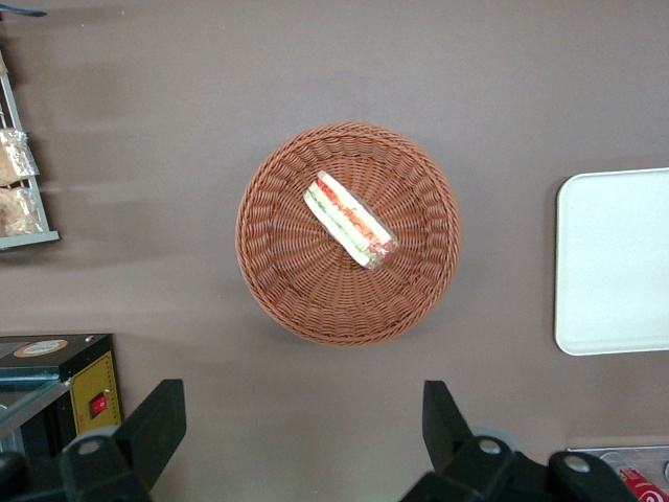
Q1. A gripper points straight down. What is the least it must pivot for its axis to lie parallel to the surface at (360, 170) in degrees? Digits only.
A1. 87

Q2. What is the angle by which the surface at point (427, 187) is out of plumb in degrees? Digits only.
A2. 26

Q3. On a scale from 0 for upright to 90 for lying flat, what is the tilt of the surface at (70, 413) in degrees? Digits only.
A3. 7

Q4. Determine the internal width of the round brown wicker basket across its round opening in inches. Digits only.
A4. 10.7

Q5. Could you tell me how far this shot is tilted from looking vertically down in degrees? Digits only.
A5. 9

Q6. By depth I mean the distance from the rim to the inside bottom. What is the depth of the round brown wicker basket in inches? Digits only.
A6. 1.8

